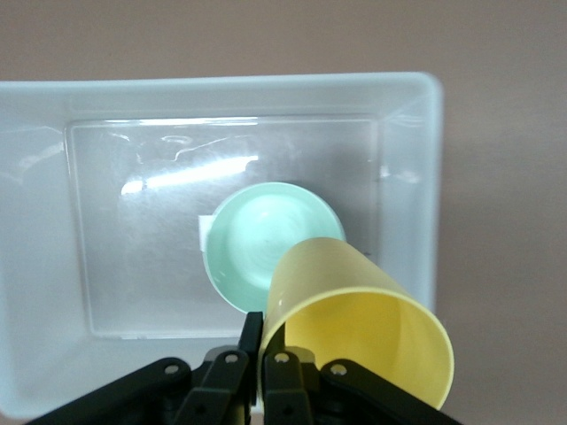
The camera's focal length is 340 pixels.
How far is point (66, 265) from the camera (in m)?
0.320
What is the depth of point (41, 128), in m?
0.286
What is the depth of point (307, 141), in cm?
32.4
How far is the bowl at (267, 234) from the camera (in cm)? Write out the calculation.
Physical span ≈ 12.4 cm
Edges: (210, 283), (311, 192)
Span in pixels = sqrt((311 - 210)^2 + (283 - 192)^2) = 136 px
Distance from the camera = focal length * physical span / span in pixels = 340 * 12.4 / 136 = 31.0 cm
